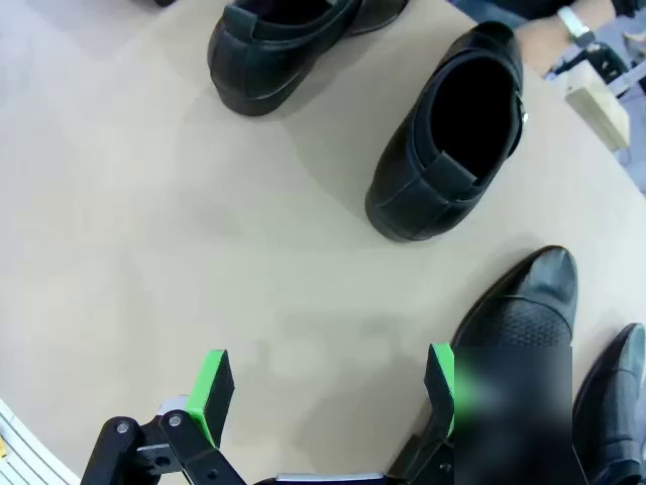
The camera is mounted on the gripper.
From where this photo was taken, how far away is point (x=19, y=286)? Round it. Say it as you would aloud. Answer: Twenty-three centimetres.
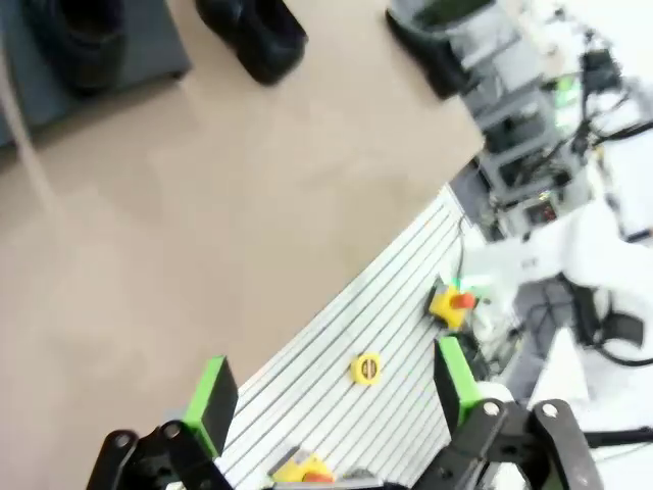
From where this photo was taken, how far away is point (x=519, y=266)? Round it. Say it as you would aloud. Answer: Seventy-eight centimetres.
